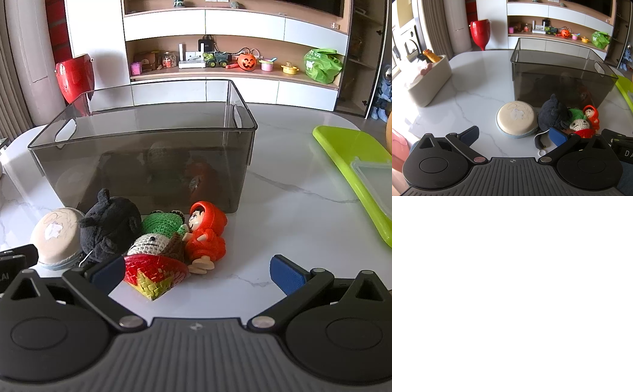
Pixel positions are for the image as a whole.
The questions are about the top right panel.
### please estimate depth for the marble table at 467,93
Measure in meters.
0.363 meters.

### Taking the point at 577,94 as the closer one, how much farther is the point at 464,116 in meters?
0.045 meters.

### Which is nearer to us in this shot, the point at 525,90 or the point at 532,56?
The point at 525,90.

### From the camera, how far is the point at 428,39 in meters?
1.035 meters.

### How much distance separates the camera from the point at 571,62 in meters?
0.378 meters.

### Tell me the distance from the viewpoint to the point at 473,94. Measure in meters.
0.356 meters.

